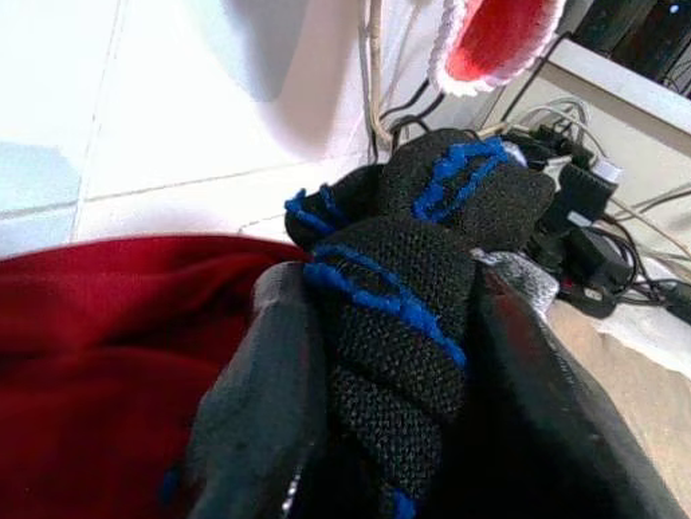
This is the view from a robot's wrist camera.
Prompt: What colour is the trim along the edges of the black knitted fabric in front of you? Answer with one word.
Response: Blue

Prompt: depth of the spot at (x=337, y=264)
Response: 2.9 inches

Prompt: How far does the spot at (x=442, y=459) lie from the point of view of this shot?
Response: 2.5 inches

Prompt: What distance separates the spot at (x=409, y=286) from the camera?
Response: 2.8 inches

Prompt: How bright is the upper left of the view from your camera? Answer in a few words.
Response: Very bright, nearly washed out

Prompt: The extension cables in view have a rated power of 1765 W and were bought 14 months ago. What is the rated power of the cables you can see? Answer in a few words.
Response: 1765 W

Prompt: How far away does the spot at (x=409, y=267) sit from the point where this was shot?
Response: 2.9 inches

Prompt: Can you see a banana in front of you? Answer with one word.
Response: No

